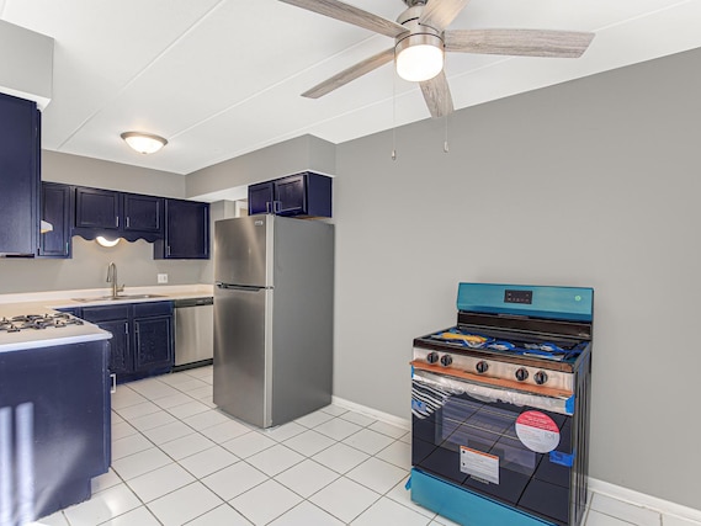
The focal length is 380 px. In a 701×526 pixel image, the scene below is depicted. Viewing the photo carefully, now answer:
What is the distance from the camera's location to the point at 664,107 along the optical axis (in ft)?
6.56

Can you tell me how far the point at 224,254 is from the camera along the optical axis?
3367mm

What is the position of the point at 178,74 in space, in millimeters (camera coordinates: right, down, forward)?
(-1009, -1103, 2249)

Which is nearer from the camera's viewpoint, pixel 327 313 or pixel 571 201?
pixel 571 201

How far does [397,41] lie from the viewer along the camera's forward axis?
1427 mm

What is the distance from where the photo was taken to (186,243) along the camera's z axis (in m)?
4.87

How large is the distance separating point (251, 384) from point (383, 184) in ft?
6.37

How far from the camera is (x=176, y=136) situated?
337 cm

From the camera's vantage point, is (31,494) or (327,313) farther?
(327,313)

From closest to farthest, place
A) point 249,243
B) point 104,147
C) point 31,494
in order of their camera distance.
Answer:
1. point 31,494
2. point 249,243
3. point 104,147

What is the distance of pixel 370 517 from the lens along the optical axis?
1.98 metres

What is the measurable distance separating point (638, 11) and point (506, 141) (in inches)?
36.6

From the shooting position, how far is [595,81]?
7.17 feet

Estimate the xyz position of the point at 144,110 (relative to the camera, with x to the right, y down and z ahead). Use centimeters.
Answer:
(-149, -111, 279)

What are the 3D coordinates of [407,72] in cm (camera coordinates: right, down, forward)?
(21, -71, 143)

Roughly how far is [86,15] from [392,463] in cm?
293

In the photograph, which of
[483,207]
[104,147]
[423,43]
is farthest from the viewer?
[104,147]

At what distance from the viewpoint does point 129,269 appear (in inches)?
181

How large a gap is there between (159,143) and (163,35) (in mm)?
1690

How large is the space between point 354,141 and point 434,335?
192cm

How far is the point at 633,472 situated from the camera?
207 centimetres

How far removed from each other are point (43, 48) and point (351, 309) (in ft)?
8.51

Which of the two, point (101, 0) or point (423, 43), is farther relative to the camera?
point (101, 0)
